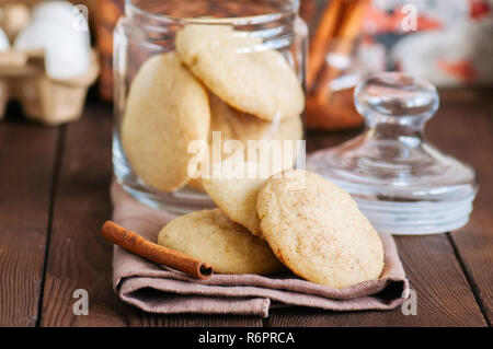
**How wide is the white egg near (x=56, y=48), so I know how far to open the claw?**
3.8 centimetres

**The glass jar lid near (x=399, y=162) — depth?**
73.7 centimetres

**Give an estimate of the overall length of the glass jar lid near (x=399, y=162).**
10.6 centimetres

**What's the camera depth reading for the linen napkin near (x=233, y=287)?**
62.7 centimetres

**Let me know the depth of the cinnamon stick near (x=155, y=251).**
64.4 centimetres

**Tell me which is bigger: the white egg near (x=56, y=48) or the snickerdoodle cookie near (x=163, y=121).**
The snickerdoodle cookie

